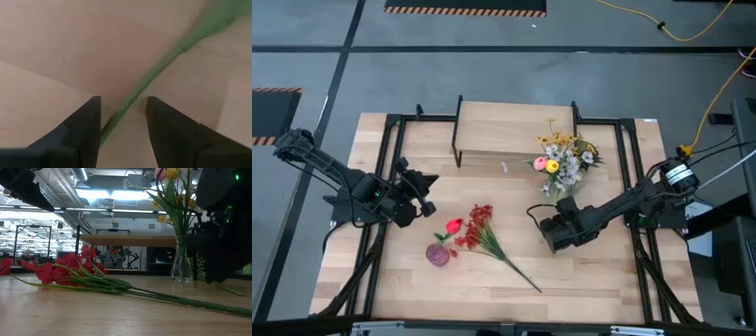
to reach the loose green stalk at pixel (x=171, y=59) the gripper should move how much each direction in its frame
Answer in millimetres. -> The move is 25 mm to the right, 20 mm up and 11 mm forward.
